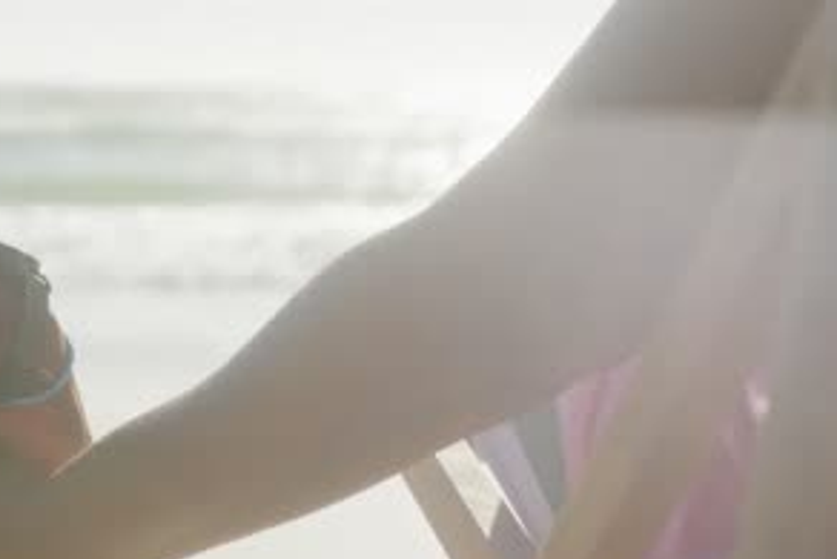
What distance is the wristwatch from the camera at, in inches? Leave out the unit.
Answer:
58.0
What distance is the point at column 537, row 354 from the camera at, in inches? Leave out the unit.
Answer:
46.9
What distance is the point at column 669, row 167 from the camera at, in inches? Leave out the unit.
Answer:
44.9
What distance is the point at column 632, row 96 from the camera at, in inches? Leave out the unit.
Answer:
45.2
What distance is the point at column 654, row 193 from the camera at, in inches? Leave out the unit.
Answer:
45.4
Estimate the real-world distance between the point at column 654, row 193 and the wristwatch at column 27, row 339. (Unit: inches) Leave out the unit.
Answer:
15.6
